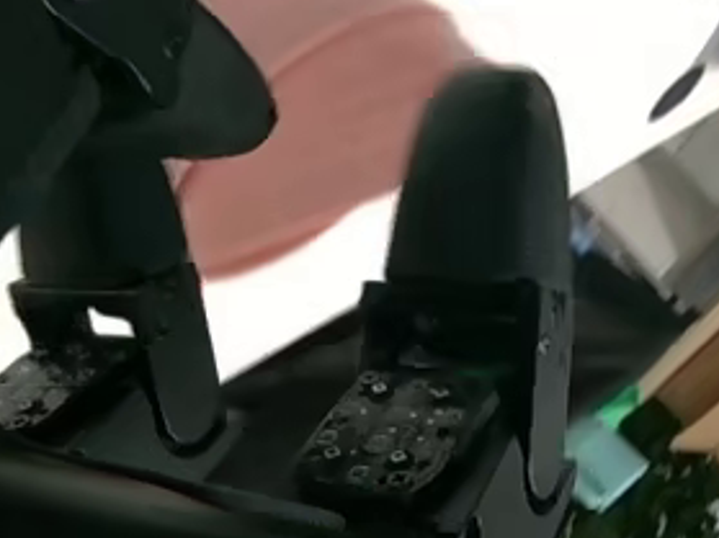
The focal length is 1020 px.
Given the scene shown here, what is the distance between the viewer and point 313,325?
628 millimetres

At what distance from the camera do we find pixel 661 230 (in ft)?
7.036

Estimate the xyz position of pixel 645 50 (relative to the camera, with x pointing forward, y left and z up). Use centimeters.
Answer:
(64.8, -18.4, 14.1)

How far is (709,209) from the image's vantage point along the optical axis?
2.072 m

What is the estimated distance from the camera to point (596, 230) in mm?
1256

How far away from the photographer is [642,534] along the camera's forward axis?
3.954m

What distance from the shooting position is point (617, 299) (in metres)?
1.206

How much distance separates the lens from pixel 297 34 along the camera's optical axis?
0.940 feet

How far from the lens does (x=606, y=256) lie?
123.8 cm

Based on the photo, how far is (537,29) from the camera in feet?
1.684

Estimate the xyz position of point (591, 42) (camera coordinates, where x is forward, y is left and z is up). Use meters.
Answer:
(0.575, -0.132, 0.129)
